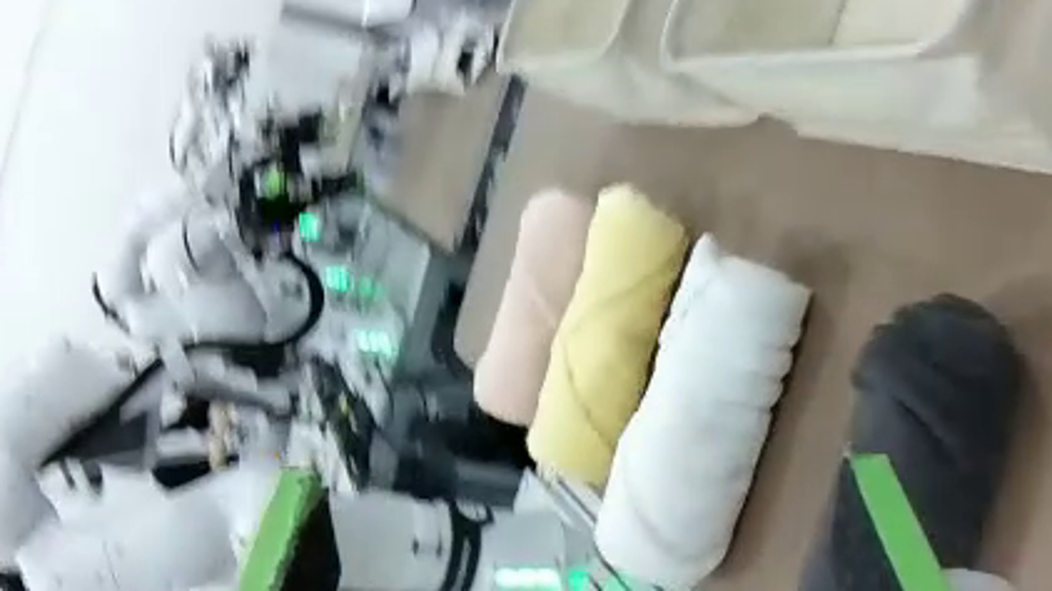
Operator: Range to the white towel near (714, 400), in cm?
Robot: 52.9 centimetres from the camera.
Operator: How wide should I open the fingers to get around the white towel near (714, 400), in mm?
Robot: 78 millimetres wide.
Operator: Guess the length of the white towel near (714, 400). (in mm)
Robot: around 209 millimetres
